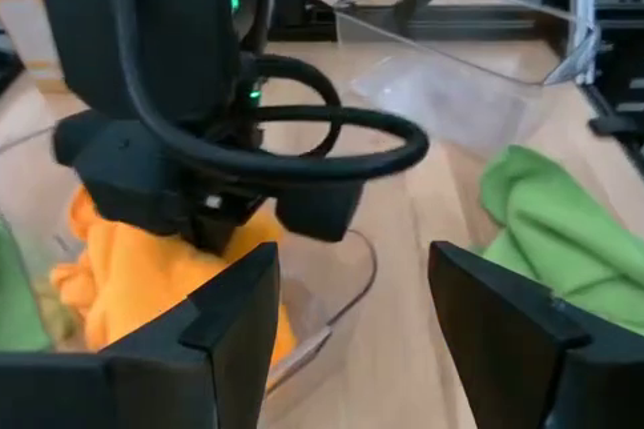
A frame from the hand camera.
hmm, the green cloth at column 634, row 281... left of my hand or right? Right.
Camera frame question: should the TCP go up or down to point at the green cloth at column 634, row 281? Down.
How far off is the orange cloth at column 137, row 271 from the fingertips in each gripper direction? No need to be exact. Left 4 inches; down 3 inches; forward 5 inches.
Given the gripper's current pointing direction, how far ahead of the fingertips is the green cloth at column 634, row 281? No need to be exact. 6 inches.
